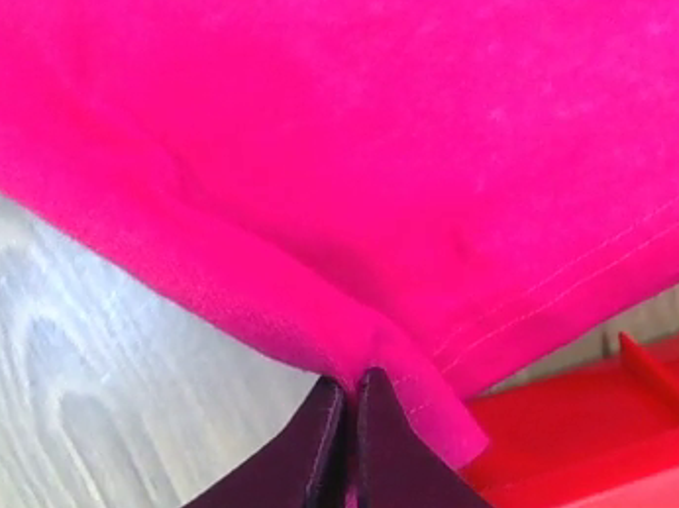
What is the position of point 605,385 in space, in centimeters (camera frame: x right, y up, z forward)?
(7.3, -3.6, 20.8)

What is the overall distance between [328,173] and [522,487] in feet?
0.300

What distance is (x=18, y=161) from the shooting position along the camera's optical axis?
0.187 metres

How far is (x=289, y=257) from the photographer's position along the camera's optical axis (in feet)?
0.669

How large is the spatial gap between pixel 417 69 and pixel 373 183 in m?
0.031

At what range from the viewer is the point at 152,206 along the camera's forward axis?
0.194 metres

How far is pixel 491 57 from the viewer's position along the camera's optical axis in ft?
0.639

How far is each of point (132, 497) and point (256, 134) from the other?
0.377ft

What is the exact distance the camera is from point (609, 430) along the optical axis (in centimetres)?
18.5

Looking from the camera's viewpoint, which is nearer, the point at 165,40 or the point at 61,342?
the point at 165,40

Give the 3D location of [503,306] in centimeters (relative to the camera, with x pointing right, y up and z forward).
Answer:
(4.7, -1.5, 21.7)

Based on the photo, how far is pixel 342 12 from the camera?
18.8 cm

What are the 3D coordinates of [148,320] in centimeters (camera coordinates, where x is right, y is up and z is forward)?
(-5.2, -1.8, 21.2)

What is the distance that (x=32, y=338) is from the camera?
21.0 cm

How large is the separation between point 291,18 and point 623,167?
9.7 cm

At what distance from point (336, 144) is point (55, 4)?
2.86 inches

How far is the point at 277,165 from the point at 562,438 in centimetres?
9.9

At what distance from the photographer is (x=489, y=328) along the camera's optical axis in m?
0.219

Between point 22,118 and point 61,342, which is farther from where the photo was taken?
point 61,342

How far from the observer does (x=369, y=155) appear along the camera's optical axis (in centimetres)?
20.0

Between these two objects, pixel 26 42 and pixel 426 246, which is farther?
pixel 426 246
